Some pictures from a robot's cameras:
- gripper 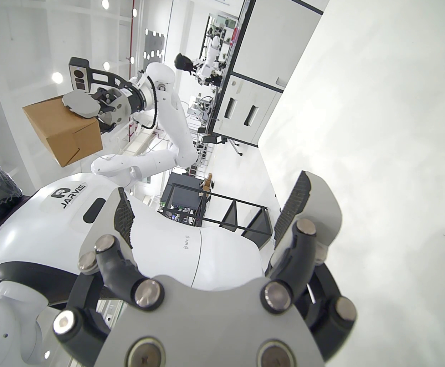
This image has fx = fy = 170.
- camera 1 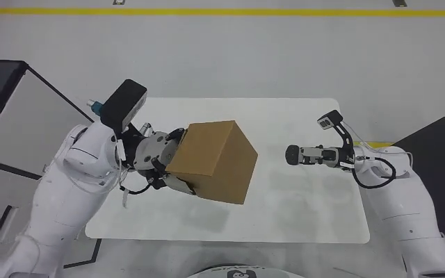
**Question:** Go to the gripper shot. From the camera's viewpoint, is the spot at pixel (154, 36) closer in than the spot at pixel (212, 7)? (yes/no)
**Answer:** no

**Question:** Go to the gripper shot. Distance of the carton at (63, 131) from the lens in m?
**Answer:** 0.25m

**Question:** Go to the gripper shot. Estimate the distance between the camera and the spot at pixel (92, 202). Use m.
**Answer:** 0.37m

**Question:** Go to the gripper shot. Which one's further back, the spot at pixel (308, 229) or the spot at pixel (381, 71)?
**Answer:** the spot at pixel (381, 71)

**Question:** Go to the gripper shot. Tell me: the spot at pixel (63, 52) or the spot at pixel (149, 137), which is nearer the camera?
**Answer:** the spot at pixel (63, 52)

